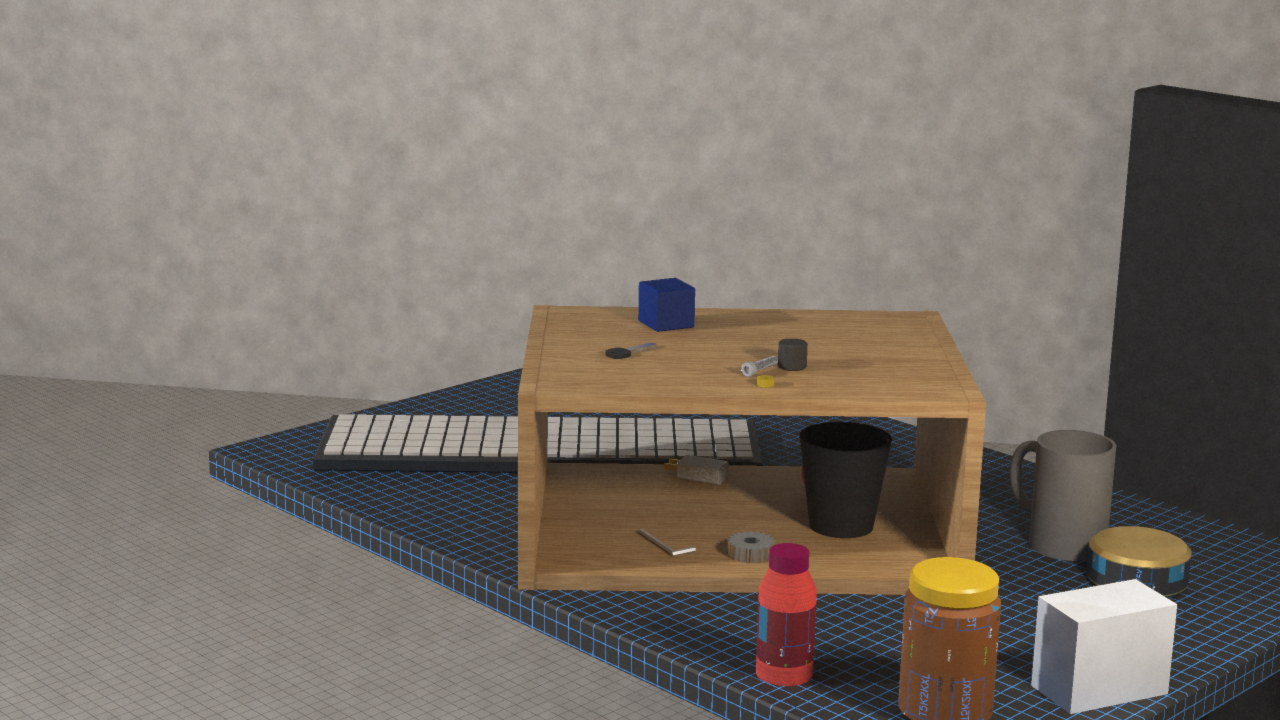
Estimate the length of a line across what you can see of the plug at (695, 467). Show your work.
Real size ≈ 6.4 cm
Edge pixels: (664, 463), (728, 473)
Size in pixels = √((728 − 664)² + (473 − 463)²) = 65 px
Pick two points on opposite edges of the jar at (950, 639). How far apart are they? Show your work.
Real size ≈ 6.7 cm
Edge pixels: (902, 636), (997, 642)
Size in pixels = √((997 − 902)² + (642 − 636)²) = 95 px
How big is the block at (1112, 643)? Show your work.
Real size ≈ 10.4 cm
Edge pixels: (1034, 658), (1173, 633)
Size in pixels = √((1173 − 1034)² + (658 − 633)²) = 141 px
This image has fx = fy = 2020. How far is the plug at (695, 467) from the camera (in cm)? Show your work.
Distance from the camera = focal length × real size / size in pixels = 2020 × 6.4 / 65 = 198.9 cm
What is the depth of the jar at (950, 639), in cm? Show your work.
Distance from the camera = focal length × real size / size in pixels = 2020 × 6.7 / 95 = 142.5 cm
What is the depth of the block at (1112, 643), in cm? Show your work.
Distance from the camera = focal length × real size / size in pixels = 2020 × 10.4 / 141 = 149.0 cm
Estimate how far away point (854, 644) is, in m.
1.596
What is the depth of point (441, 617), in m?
3.560
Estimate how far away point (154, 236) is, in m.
4.679
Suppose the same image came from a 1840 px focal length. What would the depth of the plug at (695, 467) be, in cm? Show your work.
Distance from the camera = focal length × real size / size in pixels = 1840 × 6.4 / 65 = 181.2 cm
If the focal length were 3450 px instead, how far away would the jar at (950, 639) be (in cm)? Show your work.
Distance from the camera = focal length × real size / size in pixels = 3450 × 6.7 / 95 = 243.3 cm
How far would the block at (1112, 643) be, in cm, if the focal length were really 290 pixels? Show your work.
Distance from the camera = focal length × real size / size in pixels = 290 × 10.4 / 141 = 21.4 cm
